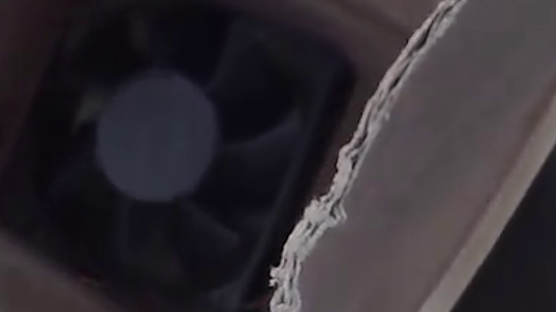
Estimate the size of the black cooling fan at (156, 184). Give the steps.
Actual span ≈ 10.0 cm
Endpoints: (112, 289), (230, 9)
Span in pixels = √((230 − 112)² + (289 − 9)²) = 304 px
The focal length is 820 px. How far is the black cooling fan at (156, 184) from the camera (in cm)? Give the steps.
Depth = focal length × actual span / span in pixels = 820 × 10.0 / 304 = 27.0 cm
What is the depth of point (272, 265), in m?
0.254
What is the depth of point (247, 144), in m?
0.253
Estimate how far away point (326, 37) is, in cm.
26.9
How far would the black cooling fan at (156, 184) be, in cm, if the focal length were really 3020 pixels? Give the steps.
Depth = focal length × actual span / span in pixels = 3020 × 10.0 / 304 = 99.3 cm
